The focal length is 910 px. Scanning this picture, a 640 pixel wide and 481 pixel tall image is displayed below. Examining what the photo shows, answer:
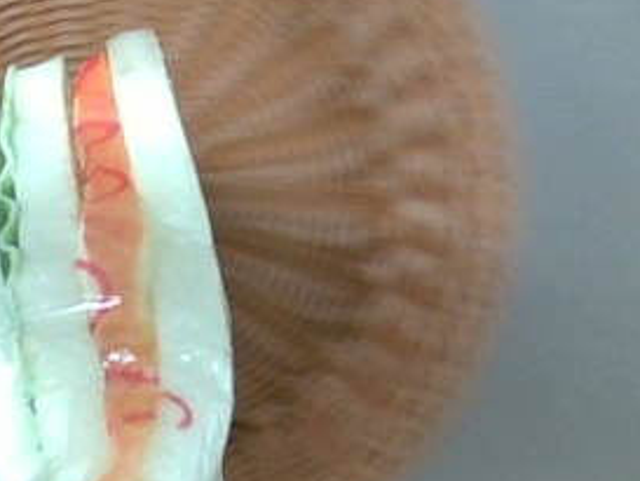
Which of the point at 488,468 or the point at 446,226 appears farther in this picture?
the point at 488,468

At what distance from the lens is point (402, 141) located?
1.120 feet

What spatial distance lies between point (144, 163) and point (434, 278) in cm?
17.7

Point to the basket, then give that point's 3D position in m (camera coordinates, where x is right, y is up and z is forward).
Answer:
[352, 109], at (0.011, 0.049, 0.349)

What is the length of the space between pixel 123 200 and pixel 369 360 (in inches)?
7.76

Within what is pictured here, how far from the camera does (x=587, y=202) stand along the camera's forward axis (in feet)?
1.231

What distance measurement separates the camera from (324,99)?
0.349m

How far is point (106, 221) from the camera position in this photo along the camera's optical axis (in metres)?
0.168

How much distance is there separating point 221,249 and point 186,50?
7.8 centimetres

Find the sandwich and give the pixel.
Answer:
(92,320)

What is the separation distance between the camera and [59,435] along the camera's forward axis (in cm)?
14.6

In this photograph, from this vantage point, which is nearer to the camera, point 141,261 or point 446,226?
point 141,261

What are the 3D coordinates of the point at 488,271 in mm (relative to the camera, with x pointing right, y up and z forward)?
(55, -10, 318)

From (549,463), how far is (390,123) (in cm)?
15.9

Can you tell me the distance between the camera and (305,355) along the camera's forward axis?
36.4 cm

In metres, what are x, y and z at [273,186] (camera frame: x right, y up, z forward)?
(-0.019, 0.021, 0.354)

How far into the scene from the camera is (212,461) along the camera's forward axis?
0.149 meters

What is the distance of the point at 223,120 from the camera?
348mm

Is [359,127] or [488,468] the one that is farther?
[488,468]
